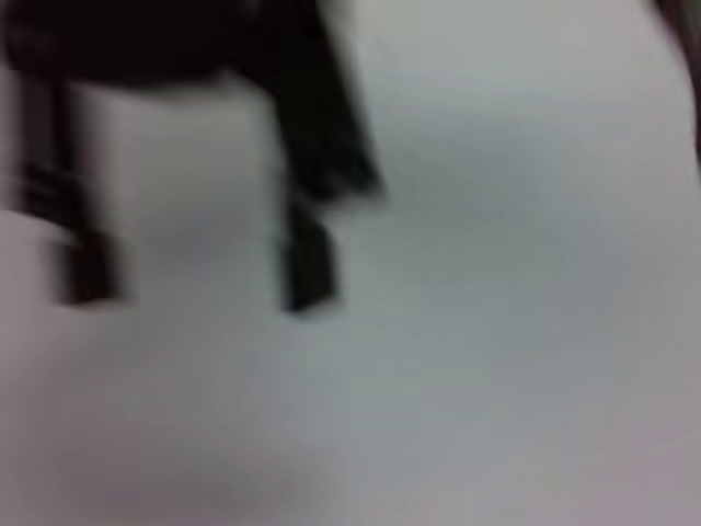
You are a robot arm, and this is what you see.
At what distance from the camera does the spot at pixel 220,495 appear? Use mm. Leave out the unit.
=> 274
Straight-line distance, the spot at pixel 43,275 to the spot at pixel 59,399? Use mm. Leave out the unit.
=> 61
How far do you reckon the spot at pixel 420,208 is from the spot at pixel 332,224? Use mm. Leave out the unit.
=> 44
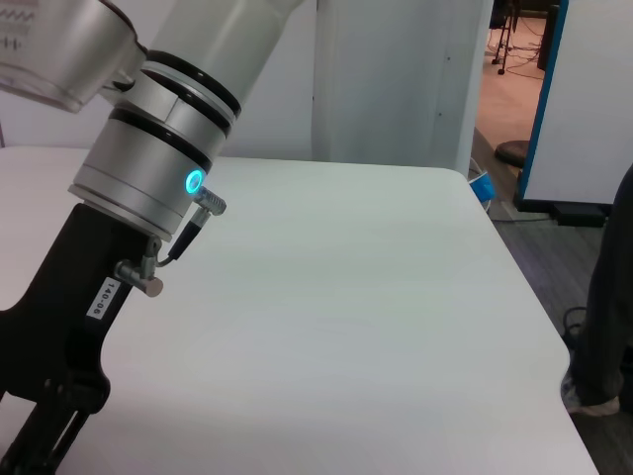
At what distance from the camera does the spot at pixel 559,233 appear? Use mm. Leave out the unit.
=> 2061
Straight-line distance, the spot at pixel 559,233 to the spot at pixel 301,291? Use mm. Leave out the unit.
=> 1799
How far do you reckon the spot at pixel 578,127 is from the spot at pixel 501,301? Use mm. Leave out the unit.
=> 1657
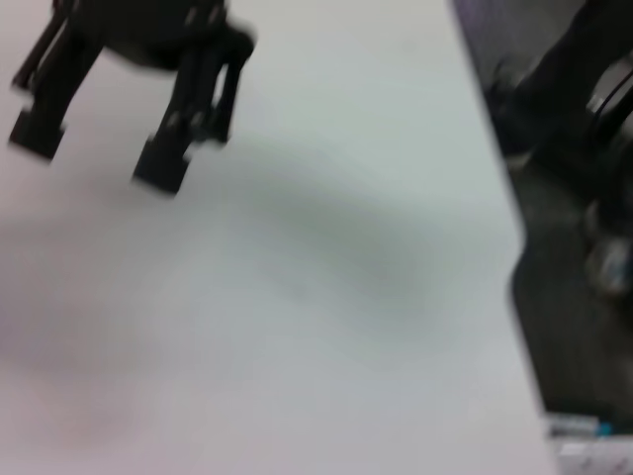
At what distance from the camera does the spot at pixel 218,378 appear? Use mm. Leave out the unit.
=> 323
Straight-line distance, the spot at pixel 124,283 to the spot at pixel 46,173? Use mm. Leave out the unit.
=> 96
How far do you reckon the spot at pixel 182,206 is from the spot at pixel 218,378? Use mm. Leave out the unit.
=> 116
